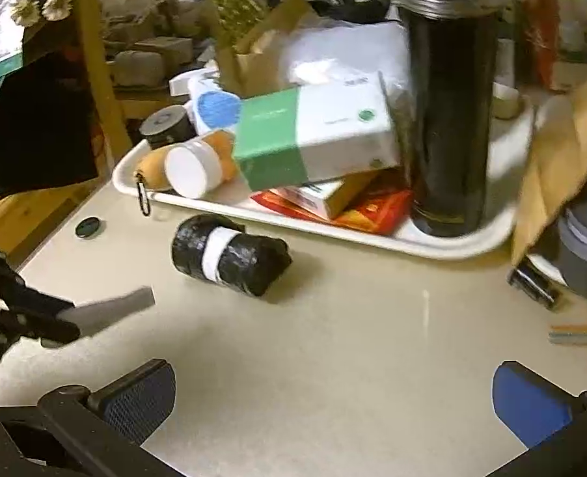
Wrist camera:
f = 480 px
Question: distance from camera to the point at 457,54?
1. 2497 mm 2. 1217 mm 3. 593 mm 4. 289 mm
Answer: 4

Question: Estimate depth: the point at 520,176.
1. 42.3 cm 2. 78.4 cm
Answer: 1

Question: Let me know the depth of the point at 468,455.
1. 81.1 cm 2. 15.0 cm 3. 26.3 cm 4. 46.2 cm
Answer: 3

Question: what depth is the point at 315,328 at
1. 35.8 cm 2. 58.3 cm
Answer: 1

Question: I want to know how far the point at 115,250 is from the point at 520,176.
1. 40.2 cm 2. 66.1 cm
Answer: 1

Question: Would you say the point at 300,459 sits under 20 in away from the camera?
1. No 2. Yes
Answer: 2

